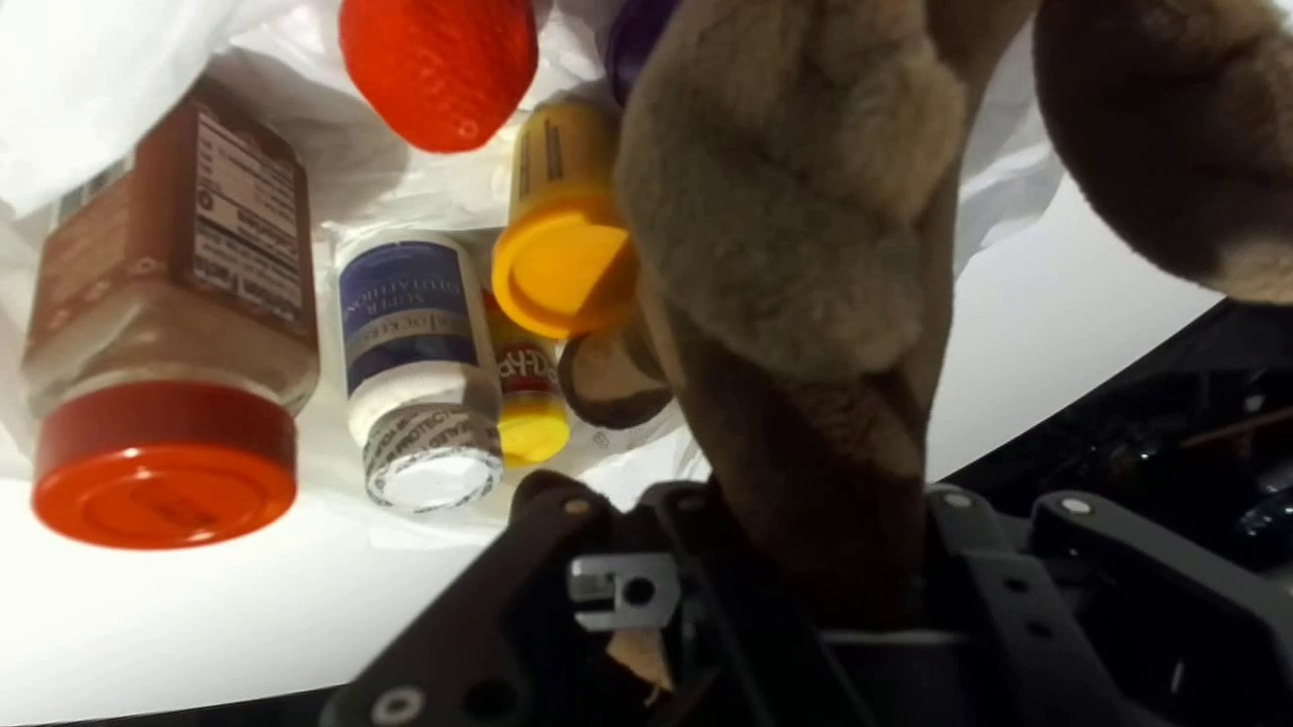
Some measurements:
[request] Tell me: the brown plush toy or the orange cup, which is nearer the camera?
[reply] The brown plush toy
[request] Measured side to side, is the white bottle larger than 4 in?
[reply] No
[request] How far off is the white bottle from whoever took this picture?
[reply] 8.6 in
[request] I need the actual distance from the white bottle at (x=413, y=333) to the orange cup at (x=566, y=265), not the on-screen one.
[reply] 2.1 in
